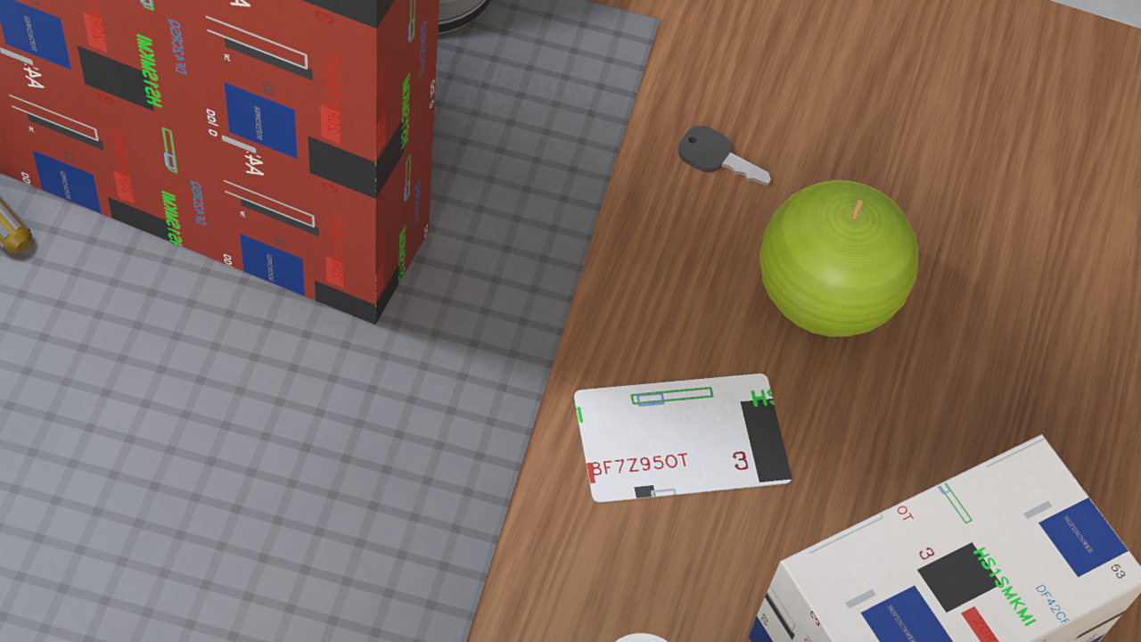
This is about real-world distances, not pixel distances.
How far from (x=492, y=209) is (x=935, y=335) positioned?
0.208 meters

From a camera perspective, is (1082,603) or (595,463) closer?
(1082,603)

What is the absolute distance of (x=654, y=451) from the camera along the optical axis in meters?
0.788

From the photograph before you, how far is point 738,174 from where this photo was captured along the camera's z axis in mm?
872

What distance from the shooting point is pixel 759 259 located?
2.781ft

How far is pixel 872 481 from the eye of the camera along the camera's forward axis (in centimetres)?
79.1

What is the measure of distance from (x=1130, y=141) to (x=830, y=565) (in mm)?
333

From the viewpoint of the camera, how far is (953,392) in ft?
2.685

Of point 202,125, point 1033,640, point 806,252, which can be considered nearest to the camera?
point 1033,640

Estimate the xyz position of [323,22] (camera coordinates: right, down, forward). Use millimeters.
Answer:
(-87, -105, 655)

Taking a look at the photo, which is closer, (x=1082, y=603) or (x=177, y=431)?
(x=1082, y=603)

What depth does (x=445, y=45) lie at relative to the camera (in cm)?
89.7

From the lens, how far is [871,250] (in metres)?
0.781

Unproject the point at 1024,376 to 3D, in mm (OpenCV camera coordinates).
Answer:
(202, 25, 826)

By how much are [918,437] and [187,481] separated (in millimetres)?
311

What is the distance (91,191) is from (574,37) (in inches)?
9.67

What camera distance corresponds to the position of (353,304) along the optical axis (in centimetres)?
80.1

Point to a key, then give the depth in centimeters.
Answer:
[716,154], 87.4 centimeters
